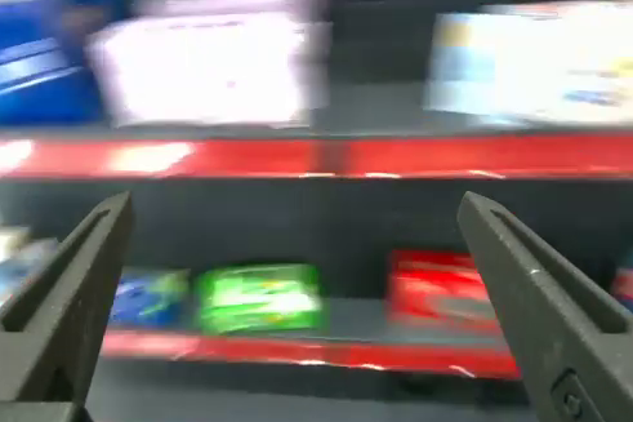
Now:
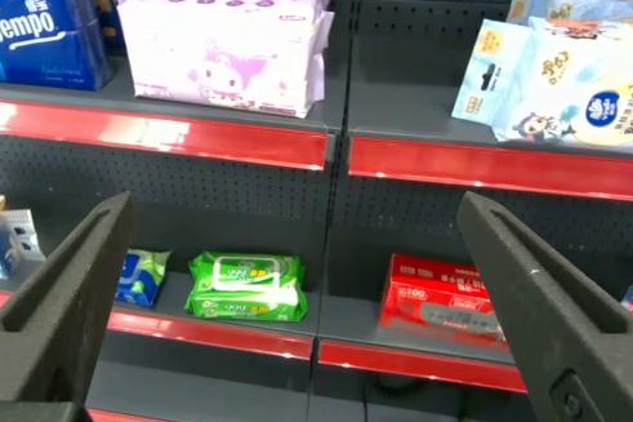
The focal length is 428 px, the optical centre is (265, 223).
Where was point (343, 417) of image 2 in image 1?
[368, 418]
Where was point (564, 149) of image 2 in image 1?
[554, 130]
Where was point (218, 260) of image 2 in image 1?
[230, 274]
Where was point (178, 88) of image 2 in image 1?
[173, 111]
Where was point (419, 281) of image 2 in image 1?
[428, 274]
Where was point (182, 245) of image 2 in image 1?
[195, 265]
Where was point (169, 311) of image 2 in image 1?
[187, 330]
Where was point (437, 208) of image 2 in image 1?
[440, 201]
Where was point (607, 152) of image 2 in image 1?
[600, 128]
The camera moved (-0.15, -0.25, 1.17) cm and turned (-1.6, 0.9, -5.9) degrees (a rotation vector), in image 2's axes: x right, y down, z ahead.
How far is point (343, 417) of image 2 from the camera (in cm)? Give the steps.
In image 1: (368, 418)
Lens distortion: small
With the camera's turn undone = (368, 418) rotated by (1.6, -0.9, 5.9) degrees = (340, 412)
Parallax in y = 412 - 417 = -5 px, too small to triangulate
Estimated depth ≈ 93.8 cm
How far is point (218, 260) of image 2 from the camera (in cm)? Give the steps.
In image 1: (230, 274)
Lens distortion: small
With the camera's turn undone = (230, 274) rotated by (1.6, -0.9, 5.9) degrees = (219, 258)
Parallax in y = 258 - 260 = -2 px, too small to triangulate
Estimated depth ≈ 72.5 cm
